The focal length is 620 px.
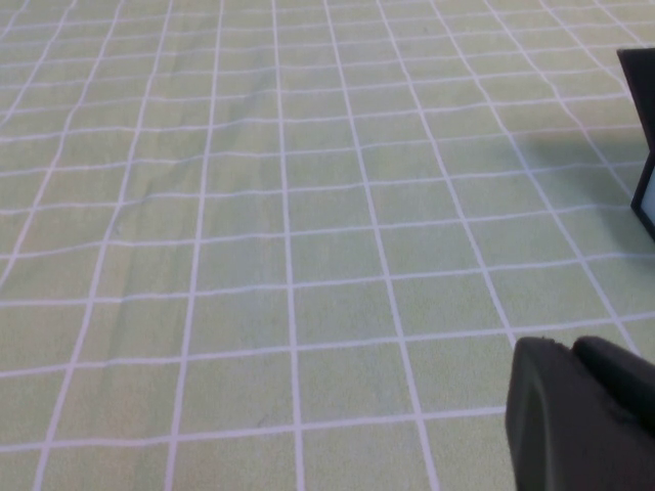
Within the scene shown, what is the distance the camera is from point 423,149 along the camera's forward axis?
0.394m

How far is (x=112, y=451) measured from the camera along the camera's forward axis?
0.244 meters

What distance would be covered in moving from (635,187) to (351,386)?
0.694 feet

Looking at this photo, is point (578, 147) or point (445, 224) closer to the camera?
point (445, 224)

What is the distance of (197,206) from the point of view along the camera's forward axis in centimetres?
36.0

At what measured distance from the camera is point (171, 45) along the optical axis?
0.530 meters

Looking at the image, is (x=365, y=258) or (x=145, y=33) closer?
(x=365, y=258)

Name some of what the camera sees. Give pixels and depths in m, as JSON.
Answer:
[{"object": "case", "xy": [650, 134], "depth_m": 0.293}]

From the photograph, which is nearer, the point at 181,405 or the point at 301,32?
the point at 181,405

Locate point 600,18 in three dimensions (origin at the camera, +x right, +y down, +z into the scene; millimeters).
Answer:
(235, -200, 530)

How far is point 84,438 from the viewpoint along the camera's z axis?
0.249m

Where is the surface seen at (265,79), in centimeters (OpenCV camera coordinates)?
(-4.5, -13.5, 47.7)

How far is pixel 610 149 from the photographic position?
0.384 m

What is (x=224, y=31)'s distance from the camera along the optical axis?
54.7 cm

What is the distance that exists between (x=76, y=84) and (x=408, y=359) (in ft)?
1.181

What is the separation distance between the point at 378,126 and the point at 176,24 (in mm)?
255

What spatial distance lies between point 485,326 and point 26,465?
19.9 cm

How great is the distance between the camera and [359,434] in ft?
0.802
